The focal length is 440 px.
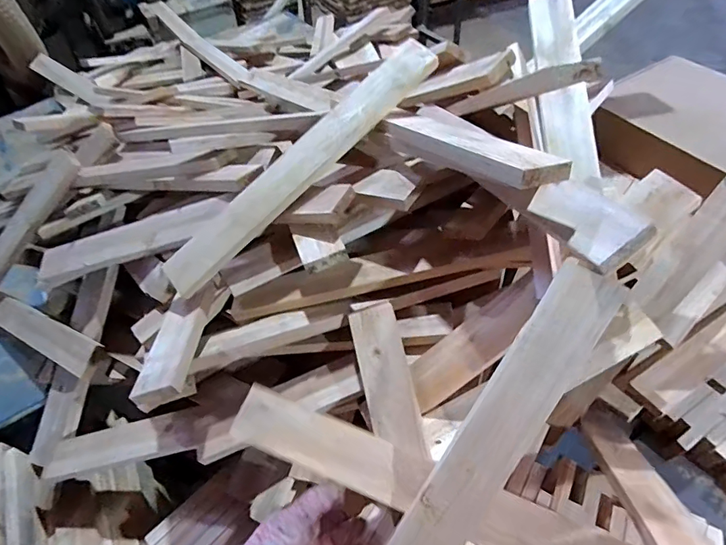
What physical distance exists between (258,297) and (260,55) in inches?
41.45

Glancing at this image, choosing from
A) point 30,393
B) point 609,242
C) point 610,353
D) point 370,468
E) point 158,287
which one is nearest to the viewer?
point 609,242

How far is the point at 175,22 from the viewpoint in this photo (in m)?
1.648

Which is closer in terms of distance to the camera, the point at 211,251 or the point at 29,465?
the point at 211,251

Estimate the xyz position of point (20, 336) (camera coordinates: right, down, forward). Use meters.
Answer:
(-0.689, 0.127, 0.890)

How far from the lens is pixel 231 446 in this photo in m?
0.583

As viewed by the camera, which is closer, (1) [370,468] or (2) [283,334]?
(1) [370,468]

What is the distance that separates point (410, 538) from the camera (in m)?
0.437

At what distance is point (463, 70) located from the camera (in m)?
0.709

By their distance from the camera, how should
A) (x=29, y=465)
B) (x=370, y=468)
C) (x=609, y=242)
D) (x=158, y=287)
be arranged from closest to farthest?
(x=609, y=242), (x=370, y=468), (x=158, y=287), (x=29, y=465)

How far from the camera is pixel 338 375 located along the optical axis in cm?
61.5

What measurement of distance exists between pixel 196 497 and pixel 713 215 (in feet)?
2.742

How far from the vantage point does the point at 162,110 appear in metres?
1.056

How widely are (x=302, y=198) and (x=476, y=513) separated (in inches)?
17.02

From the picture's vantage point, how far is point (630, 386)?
26.53 inches

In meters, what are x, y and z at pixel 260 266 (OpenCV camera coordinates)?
(-0.147, -0.008, 0.634)

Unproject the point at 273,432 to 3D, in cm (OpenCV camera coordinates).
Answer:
(-10.2, 18.1, 50.3)

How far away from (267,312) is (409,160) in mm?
331

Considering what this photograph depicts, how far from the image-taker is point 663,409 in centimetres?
64.3

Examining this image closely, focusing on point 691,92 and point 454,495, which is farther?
point 691,92

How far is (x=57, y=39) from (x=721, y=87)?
7.165 feet

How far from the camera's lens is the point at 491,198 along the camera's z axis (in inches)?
23.79

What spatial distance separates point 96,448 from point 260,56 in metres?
1.203
